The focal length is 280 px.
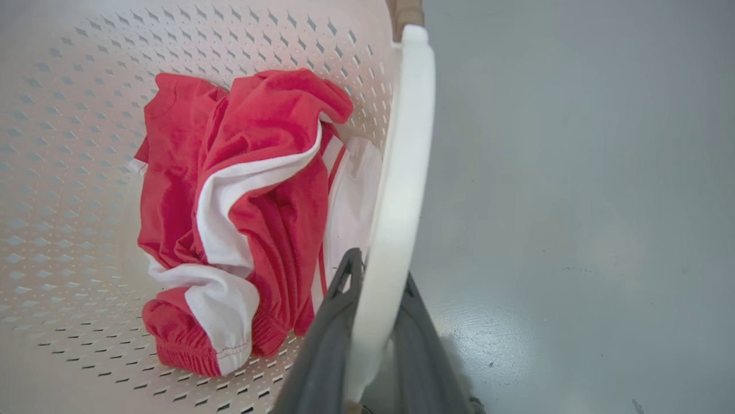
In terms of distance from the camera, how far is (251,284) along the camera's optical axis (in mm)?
138

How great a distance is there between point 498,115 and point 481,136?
0.03 metres

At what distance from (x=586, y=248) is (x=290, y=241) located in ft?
1.26

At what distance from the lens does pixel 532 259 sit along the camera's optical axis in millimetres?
357

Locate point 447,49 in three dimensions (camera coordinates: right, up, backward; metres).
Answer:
(0.107, 0.208, -0.367)

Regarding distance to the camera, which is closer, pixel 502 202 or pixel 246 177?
pixel 246 177

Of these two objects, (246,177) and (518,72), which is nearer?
(246,177)

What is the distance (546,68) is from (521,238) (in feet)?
0.71

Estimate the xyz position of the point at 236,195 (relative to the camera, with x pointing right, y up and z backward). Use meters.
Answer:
(-0.061, 0.005, -0.129)

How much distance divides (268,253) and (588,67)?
0.43 meters

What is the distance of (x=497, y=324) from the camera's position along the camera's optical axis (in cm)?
35.9

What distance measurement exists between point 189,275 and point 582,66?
1.509 feet

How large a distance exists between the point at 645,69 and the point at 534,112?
152mm

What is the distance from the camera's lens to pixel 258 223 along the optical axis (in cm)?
13.5

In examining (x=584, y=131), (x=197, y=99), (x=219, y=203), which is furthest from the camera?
(x=584, y=131)

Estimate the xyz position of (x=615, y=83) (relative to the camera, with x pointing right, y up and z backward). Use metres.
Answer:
(0.308, 0.153, -0.333)

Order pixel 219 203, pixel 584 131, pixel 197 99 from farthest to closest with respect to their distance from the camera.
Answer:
pixel 584 131
pixel 197 99
pixel 219 203

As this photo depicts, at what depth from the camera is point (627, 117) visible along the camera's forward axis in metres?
0.33

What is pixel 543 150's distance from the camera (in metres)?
0.34

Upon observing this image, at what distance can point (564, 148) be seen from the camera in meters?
0.34

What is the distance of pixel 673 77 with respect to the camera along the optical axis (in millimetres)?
325

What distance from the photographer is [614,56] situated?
33.7cm

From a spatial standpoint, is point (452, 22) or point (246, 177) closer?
point (246, 177)
